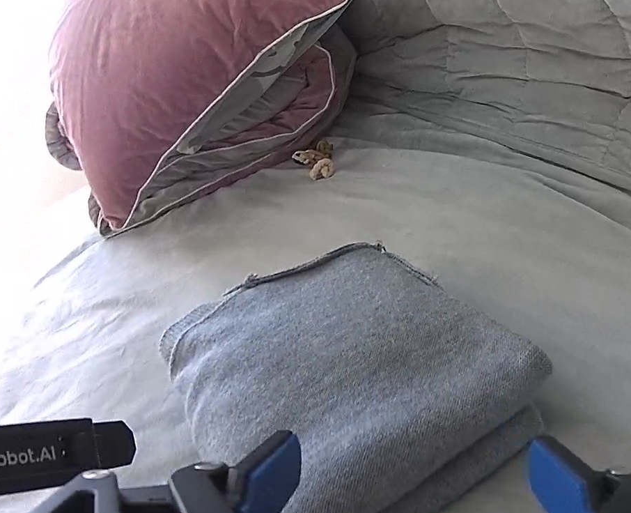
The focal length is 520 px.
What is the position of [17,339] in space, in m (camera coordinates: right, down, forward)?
(-0.366, 0.085, 0.547)

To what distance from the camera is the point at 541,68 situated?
444mm

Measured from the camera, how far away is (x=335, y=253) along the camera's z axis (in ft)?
1.159

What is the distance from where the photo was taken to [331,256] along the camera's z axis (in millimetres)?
354

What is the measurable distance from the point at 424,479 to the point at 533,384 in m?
0.064

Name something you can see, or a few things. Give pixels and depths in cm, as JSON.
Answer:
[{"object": "grey knit garment", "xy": [354, 371], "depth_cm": 23.9}]

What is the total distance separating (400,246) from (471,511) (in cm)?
24.3

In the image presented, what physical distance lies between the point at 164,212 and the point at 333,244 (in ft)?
1.390

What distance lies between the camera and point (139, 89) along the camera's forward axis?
567mm

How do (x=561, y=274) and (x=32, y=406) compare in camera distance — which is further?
(x=32, y=406)

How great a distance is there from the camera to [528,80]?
1.536ft

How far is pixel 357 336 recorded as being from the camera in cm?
25.6

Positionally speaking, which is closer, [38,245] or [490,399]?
[490,399]

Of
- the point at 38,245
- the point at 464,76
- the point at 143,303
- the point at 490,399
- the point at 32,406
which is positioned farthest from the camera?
the point at 38,245

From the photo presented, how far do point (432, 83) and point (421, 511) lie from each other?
56.0 centimetres

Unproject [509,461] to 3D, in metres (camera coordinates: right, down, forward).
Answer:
(0.086, 0.092, 0.209)

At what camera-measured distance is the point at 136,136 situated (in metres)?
0.591

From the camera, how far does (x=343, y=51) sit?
31.33 inches
